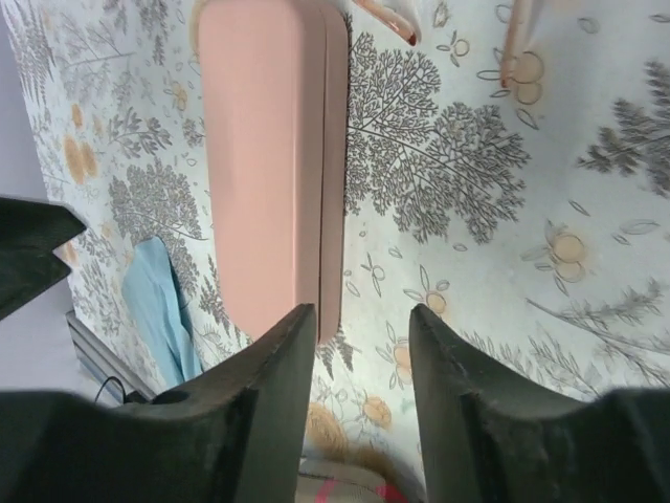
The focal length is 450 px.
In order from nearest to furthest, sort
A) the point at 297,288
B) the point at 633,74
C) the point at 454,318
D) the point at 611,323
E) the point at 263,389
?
1. the point at 263,389
2. the point at 633,74
3. the point at 611,323
4. the point at 454,318
5. the point at 297,288

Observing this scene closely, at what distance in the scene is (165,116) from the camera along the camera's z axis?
0.307 metres

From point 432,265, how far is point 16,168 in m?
0.557

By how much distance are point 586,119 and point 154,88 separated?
0.893 ft

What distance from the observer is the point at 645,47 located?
117 millimetres

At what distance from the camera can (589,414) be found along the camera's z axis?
0.036 m

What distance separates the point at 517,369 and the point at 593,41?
0.379 feet

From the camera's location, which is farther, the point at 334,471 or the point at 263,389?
the point at 334,471

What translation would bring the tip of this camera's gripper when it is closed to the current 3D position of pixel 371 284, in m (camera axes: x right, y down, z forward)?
(0.009, -0.004, 0.066)

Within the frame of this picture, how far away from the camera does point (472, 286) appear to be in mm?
176

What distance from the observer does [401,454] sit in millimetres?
233

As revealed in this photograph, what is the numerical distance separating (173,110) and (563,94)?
243 mm

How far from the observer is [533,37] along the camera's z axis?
0.448 ft

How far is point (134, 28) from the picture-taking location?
0.305 m

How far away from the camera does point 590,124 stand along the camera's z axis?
131 millimetres

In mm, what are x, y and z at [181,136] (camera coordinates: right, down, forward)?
(-99, -74, 301)

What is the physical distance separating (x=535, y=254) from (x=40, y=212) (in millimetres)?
183

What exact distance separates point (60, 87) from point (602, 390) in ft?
1.585

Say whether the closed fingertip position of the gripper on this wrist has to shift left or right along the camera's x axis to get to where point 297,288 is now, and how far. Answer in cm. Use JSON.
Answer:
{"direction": "left", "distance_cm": 2.5}

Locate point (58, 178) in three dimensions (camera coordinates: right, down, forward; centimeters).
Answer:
(-29.9, -7.9, 50.6)

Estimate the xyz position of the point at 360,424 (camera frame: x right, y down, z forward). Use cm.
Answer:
(1.5, 9.6, 25.0)

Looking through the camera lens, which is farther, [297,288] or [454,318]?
[297,288]

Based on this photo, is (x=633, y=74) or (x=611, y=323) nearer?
(x=633, y=74)

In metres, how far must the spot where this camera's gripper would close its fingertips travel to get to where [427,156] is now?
0.068

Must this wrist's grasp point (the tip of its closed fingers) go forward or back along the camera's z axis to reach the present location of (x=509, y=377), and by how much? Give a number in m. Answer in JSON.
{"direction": "back", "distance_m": 0.066}

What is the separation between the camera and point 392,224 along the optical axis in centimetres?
19.6

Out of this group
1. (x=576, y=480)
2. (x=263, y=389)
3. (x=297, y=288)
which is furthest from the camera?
(x=297, y=288)
